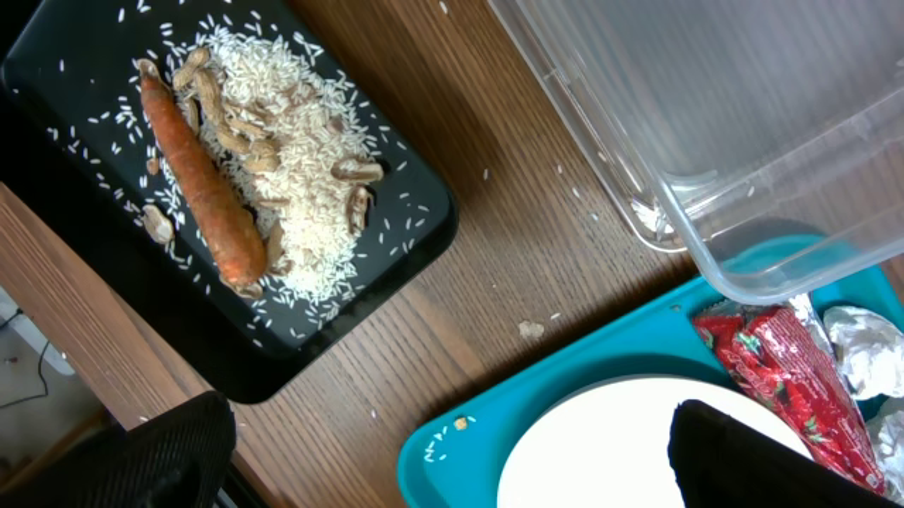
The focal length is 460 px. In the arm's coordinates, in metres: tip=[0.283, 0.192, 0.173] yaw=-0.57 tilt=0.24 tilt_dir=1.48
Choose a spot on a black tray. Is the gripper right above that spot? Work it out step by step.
Black tray: at (246, 359)
Spot straight below the gripper: (486, 238)
Gap right in the image ≈ -0.153 m
Gap up in the image ≈ -0.084 m
Image right, in the arm's axes = (cos(yaw), sin(yaw)) = (cos(-0.57), sin(-0.57)) = (0.842, -0.540)
Image up, in the arm's axes = (-sin(yaw), cos(yaw)) = (0.540, 0.842)
Move = gap right · image right + gap up · image up = -0.153 · (0.842, -0.540) + (-0.084) · (0.540, 0.842) = (-0.174, 0.012) m
New position = tip + move = (0.283, 0.192) + (-0.174, 0.012) = (0.109, 0.204) m
Length of the move = √((-0.174)² + 0.012²) = 0.174 m
Lined up (within 0.02 m)? 0.174 ≥ 0.02, so no
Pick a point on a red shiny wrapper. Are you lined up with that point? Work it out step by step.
Red shiny wrapper: at (760, 343)
Spot straight below the gripper: (486, 238)
Gap right in the image ≈ 0.143 m
Gap up in the image ≈ -0.044 m
Image right, in the arm's axes = (cos(yaw), sin(yaw)) = (cos(-0.57), sin(-0.57)) = (0.842, -0.540)
Image up, in the arm's axes = (-sin(yaw), cos(yaw)) = (0.540, 0.842)
Move = gap right · image right + gap up · image up = 0.143 · (0.842, -0.540) + (-0.044) · (0.540, 0.842) = (0.097, -0.114) m
New position = tip + move = (0.283, 0.192) + (0.097, -0.114) = (0.380, 0.078) m
Length of the move = √(0.097² + (-0.114)²) = 0.150 m
Lined up (within 0.02 m)? 0.150 ≥ 0.02, so no
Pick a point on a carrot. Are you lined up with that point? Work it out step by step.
Carrot: at (223, 219)
Spot straight below the gripper: (486, 238)
Gap right in the image ≈ -0.143 m
Gap up in the image ≈ 0.013 m
Image right, in the arm's axes = (cos(yaw), sin(yaw)) = (cos(-0.57), sin(-0.57)) = (0.842, -0.540)
Image up, in the arm's axes = (-sin(yaw), cos(yaw)) = (0.540, 0.842)
Move = gap right · image right + gap up · image up = -0.143 · (0.842, -0.540) + 0.013 · (0.540, 0.842) = (-0.113, 0.088) m
New position = tip + move = (0.283, 0.192) + (-0.113, 0.088) = (0.170, 0.280) m
Length of the move = √((-0.113)² + 0.088²) = 0.143 m
Lined up (within 0.02 m)? 0.143 ≥ 0.02, so no
